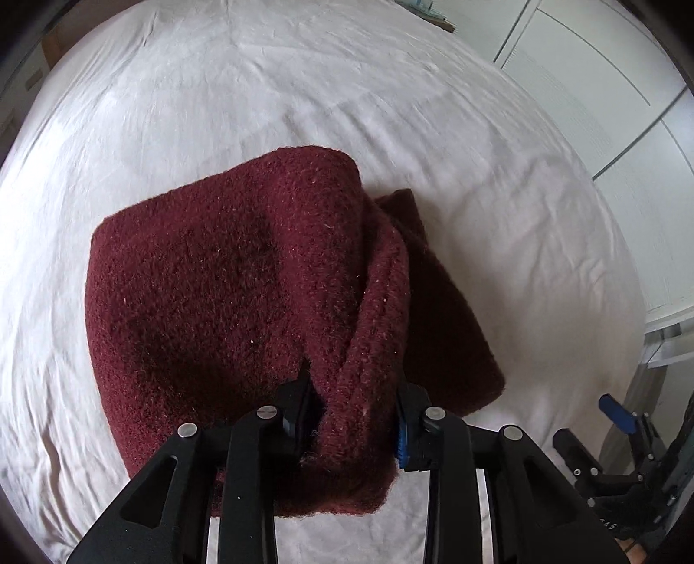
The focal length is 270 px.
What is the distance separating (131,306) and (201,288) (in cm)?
4.4

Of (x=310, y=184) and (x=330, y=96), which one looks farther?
(x=330, y=96)

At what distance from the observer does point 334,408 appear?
0.261ft

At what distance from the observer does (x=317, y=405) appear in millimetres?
89

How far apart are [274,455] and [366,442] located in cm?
2.8

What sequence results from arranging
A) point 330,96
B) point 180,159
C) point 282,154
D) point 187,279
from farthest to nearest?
point 330,96
point 180,159
point 282,154
point 187,279

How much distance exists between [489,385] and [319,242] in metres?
0.145

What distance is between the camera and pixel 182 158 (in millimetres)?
206

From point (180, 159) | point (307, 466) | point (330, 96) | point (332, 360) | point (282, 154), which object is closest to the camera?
point (307, 466)

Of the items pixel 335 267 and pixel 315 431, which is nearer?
pixel 315 431

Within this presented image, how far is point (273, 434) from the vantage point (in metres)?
0.070

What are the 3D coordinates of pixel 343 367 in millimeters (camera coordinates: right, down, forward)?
(-3, 25, 91)

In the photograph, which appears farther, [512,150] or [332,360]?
[512,150]

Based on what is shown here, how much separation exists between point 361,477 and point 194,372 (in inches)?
3.32

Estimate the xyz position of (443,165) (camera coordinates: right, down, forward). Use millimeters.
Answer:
(103, -145, 263)

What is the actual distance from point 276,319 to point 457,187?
0.240 m

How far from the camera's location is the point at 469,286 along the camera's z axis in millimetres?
227

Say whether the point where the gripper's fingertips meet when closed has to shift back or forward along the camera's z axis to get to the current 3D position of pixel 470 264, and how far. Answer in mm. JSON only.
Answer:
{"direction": "forward", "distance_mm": 103}

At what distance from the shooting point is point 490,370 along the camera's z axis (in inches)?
6.35

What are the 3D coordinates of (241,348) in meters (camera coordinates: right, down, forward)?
(-0.050, 0.024, 0.112)

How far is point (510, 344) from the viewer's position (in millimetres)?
222

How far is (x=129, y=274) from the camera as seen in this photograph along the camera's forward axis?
0.112m

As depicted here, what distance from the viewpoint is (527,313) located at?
23.6cm

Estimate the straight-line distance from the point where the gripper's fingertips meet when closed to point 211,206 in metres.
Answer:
0.119

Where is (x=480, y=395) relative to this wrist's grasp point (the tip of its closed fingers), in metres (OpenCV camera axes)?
(0.088, 0.033, 0.027)

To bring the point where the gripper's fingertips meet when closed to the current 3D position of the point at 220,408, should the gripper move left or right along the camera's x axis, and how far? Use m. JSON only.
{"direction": "left", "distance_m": 0.057}

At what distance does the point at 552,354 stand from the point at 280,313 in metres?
0.282
